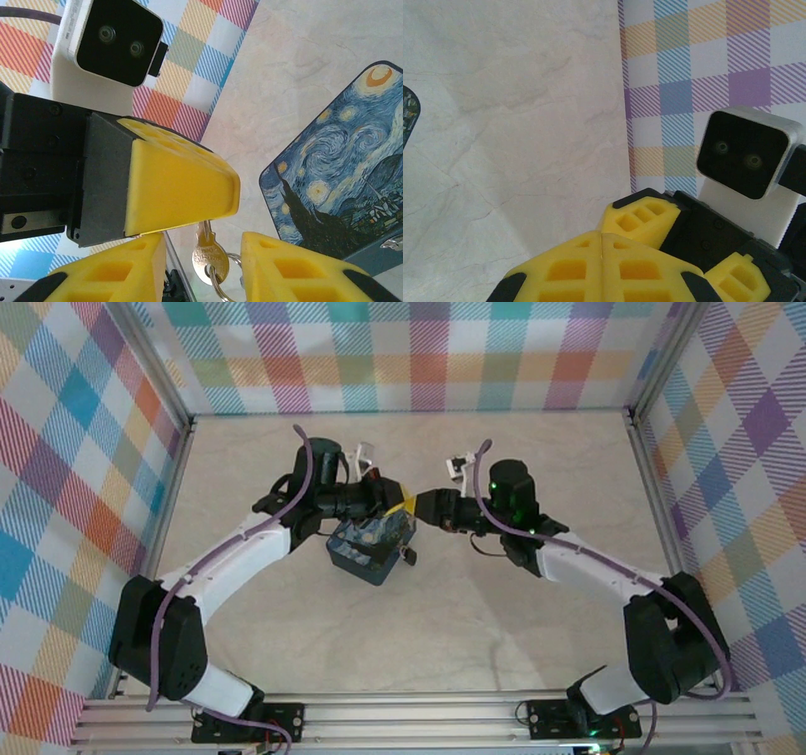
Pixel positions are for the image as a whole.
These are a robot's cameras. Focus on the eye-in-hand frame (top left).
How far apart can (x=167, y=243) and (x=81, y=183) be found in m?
0.585

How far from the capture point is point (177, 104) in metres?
0.699

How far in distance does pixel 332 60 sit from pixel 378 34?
2.41 inches

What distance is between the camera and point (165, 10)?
2.064 ft

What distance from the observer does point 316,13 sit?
42.3 centimetres

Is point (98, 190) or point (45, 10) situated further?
point (45, 10)

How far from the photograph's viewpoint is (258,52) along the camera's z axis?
560 mm

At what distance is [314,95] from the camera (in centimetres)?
36.9

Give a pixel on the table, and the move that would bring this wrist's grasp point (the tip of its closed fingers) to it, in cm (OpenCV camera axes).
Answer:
(295, 56), offset (17.1, -20.4, 34.5)

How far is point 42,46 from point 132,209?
62.5 centimetres

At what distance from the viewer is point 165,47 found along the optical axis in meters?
0.154

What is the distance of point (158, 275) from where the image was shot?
0.079 meters

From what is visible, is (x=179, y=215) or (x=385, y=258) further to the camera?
(x=385, y=258)

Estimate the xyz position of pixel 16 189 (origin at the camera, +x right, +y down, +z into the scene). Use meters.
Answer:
(-0.078, 0.016, 0.105)

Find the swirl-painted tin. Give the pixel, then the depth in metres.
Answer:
(341, 176), 0.212 metres

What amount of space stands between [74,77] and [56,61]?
0.011 metres

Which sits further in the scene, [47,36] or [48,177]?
[47,36]

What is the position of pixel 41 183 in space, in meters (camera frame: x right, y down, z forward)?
(-0.071, 0.014, 0.111)

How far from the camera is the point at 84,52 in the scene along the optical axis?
119mm

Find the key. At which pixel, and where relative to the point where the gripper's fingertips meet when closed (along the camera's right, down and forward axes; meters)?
(204, 257), offset (0.001, 0.007, 0.005)
